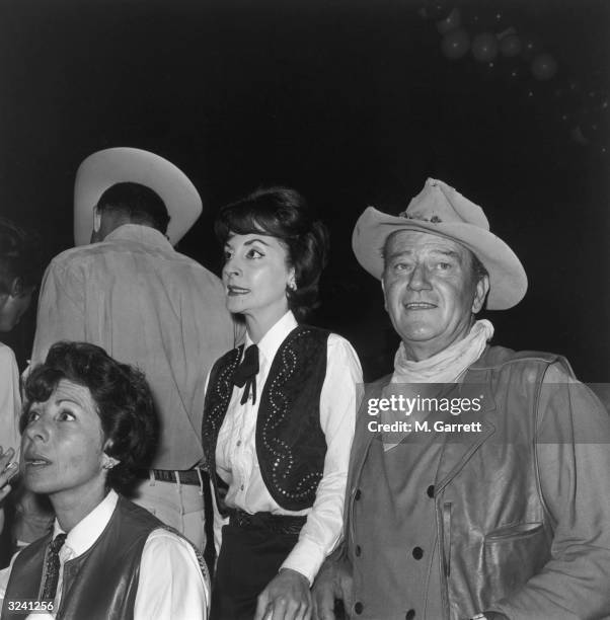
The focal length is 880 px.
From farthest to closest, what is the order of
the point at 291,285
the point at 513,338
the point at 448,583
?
1. the point at 513,338
2. the point at 291,285
3. the point at 448,583

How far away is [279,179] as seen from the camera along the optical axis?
2.89 m

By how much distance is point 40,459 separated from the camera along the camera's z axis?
1817 millimetres

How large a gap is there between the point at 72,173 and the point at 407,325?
1346 mm

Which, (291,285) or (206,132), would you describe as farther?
(206,132)

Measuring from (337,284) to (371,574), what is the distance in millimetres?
977

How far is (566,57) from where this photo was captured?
269 cm

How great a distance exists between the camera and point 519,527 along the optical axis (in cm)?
177

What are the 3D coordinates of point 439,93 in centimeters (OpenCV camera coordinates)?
(43, -69, 279)

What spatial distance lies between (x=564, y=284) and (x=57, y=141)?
65.4 inches

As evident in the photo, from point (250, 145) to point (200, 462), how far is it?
41.3 inches

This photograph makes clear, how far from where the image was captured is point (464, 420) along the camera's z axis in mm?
1862

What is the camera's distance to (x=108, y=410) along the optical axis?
6.17 ft

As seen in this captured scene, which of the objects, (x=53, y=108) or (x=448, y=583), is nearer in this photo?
(x=448, y=583)

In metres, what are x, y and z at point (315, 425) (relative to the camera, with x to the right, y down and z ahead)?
(0.02, 0.27, 2.07)

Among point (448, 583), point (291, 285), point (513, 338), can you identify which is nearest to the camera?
point (448, 583)

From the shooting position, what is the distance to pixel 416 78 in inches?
110

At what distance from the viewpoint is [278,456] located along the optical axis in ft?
6.70

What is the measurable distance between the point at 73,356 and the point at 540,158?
1.63 m

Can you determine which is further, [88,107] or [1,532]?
[88,107]

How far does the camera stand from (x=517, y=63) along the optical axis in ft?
9.14

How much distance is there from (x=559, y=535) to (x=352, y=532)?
1.48 feet

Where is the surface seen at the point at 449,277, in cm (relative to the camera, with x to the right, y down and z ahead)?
(34, -8, 205)
